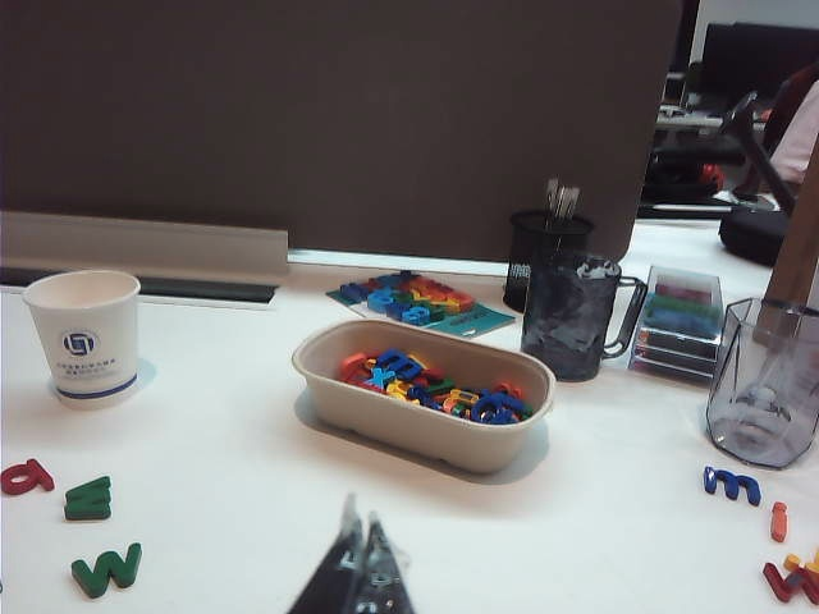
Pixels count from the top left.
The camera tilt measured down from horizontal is 23°.
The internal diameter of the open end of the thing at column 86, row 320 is 6.5 centimetres.
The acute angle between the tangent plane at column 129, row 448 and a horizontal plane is 0°.
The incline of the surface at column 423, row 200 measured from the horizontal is 87°.
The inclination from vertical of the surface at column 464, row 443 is 16°.
